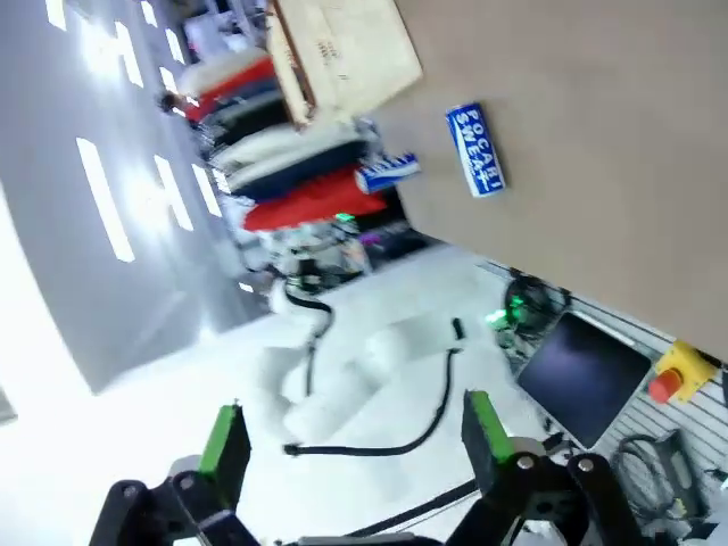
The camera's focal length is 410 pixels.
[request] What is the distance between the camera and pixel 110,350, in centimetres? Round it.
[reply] About 231 centimetres.
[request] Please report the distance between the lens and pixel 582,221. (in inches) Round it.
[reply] About 17 inches.
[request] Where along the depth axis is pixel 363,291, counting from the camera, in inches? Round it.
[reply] About 84 inches.
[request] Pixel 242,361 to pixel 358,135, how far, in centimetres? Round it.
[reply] About 126 centimetres.
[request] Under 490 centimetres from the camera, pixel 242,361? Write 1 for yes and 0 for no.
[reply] 1
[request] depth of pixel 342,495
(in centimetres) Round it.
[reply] About 182 centimetres.
